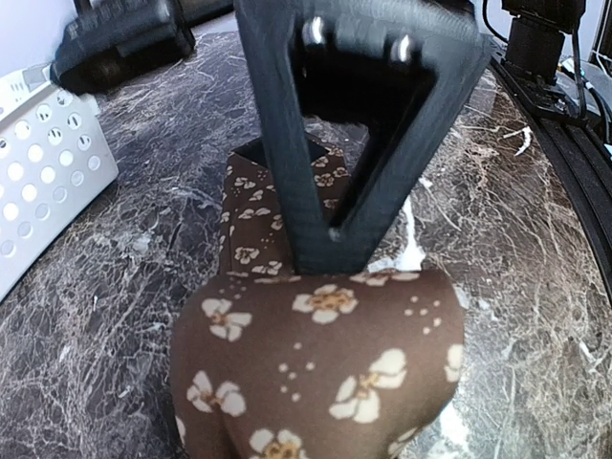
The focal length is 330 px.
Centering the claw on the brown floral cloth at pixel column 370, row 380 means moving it 0.3 in right and 1.9 in up.
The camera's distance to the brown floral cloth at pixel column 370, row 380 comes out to 1.7 in.
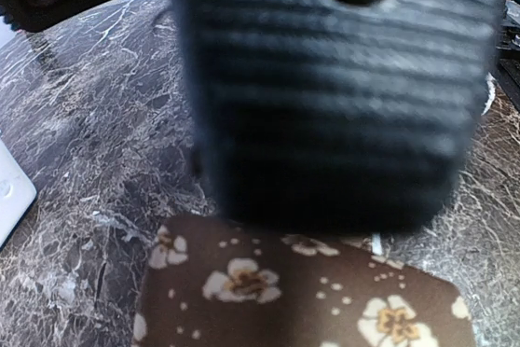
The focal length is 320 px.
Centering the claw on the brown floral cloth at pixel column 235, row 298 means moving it 0.4 in left and 2.0 in up.
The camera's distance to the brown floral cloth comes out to 1.6 in.
